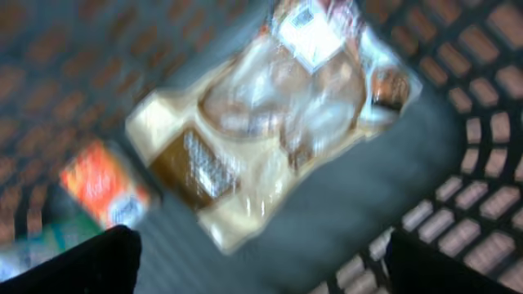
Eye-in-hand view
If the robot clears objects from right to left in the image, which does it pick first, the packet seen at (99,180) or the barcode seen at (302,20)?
the barcode
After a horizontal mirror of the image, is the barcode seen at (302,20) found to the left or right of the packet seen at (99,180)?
left
